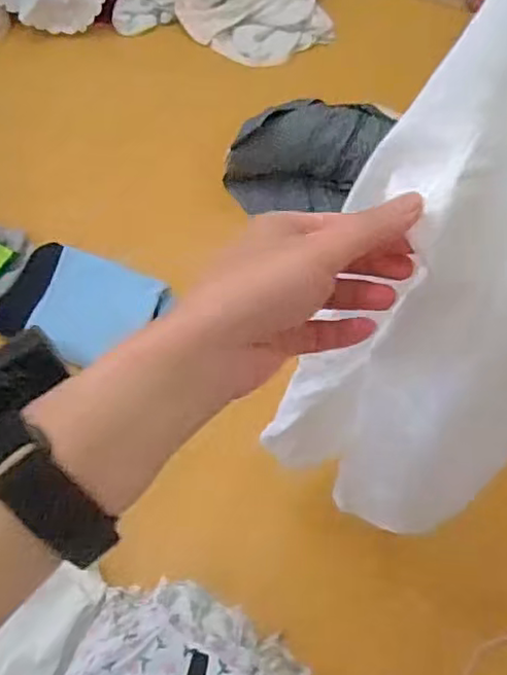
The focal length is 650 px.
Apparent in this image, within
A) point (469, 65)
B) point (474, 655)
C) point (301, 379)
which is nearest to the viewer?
point (469, 65)

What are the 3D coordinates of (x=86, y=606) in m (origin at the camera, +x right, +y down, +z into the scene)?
(-0.194, 0.309, 0.771)

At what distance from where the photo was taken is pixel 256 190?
1.199 m

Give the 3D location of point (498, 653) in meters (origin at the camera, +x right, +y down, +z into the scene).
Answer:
(0.287, 0.371, 0.821)

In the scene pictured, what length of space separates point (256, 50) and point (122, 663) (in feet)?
3.987

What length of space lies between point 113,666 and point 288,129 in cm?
87.0

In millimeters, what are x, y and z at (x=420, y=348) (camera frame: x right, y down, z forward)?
(96, 5, 386)

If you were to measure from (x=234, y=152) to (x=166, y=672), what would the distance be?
0.833 m

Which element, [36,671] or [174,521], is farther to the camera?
[174,521]

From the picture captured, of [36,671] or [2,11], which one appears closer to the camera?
[36,671]

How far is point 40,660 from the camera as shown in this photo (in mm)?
751

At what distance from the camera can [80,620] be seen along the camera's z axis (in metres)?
0.765

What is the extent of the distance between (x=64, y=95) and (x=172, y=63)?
10.36 inches

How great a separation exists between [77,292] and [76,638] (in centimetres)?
51.4

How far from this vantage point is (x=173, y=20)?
1481 mm

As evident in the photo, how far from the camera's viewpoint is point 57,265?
1048mm

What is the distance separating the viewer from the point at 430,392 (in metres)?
0.416

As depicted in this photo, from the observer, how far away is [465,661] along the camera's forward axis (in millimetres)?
822

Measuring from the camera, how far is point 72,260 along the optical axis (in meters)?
1.054

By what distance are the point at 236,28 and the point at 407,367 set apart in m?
1.274

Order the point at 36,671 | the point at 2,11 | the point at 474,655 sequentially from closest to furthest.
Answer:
the point at 36,671 < the point at 474,655 < the point at 2,11

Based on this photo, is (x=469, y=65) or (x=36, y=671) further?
(x=36, y=671)

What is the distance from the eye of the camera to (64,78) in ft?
4.803
